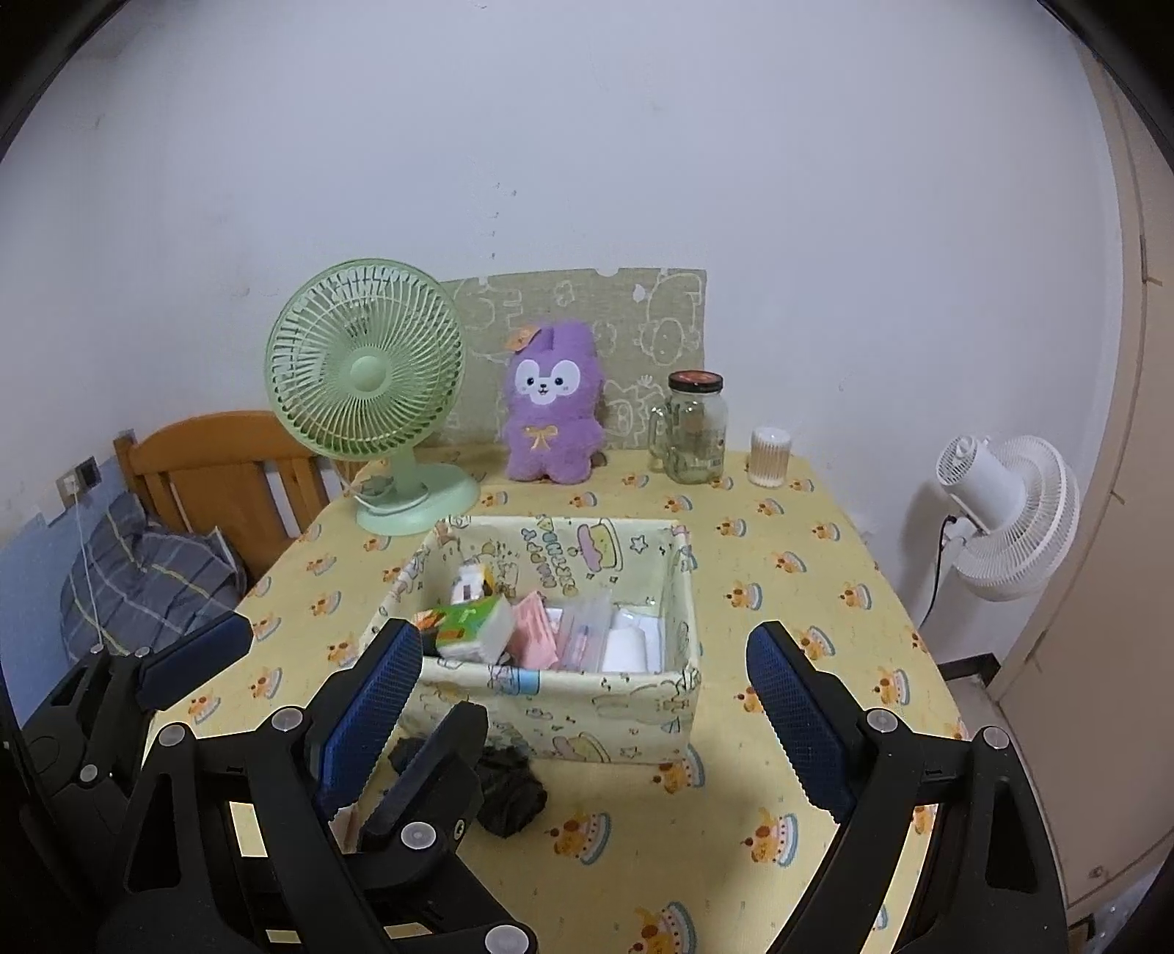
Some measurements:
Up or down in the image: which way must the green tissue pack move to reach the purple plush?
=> Up
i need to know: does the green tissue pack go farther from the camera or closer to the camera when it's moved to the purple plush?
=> Farther
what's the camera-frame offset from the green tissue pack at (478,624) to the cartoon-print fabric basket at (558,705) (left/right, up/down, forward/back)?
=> Right 5 centimetres, down 4 centimetres and back 2 centimetres
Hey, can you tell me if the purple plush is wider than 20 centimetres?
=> No
